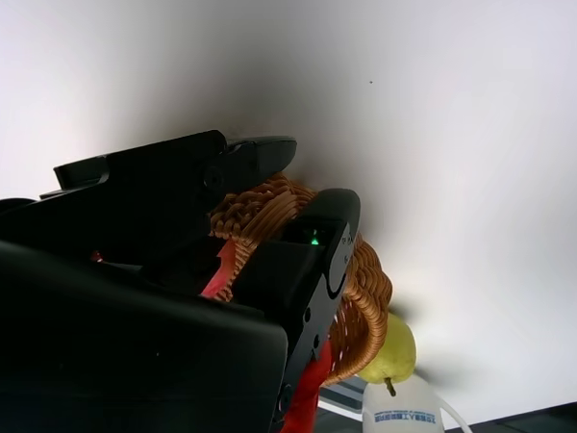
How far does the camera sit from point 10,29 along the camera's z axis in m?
0.182

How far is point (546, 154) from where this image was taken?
0.726 feet

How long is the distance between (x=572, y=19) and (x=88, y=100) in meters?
0.244

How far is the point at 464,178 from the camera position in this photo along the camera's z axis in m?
0.237

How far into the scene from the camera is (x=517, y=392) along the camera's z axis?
508 millimetres

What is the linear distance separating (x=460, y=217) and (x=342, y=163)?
0.098 m

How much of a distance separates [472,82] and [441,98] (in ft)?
0.053

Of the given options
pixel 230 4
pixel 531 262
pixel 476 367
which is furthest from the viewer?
pixel 476 367

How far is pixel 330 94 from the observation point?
0.657 ft

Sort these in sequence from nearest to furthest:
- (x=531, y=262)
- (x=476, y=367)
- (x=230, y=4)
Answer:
(x=230, y=4) → (x=531, y=262) → (x=476, y=367)

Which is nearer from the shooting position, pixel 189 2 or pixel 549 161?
pixel 189 2

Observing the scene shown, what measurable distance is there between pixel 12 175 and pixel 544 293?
16.92 inches

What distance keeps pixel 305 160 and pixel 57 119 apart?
147 millimetres

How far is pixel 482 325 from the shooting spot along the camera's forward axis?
376mm

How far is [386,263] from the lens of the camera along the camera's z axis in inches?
12.04

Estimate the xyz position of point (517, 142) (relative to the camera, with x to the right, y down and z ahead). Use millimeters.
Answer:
(132, -42, 216)

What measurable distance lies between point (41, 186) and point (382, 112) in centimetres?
23.1

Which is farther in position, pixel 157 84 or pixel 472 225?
pixel 472 225

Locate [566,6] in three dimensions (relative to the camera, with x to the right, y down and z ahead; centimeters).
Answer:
(12.4, -9.4, 16.8)

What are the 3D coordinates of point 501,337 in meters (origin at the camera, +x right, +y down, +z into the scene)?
(0.224, 0.127, 0.394)

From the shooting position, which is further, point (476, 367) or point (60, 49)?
point (476, 367)

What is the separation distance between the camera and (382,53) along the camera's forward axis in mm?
183

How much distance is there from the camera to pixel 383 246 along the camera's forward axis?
0.290 m
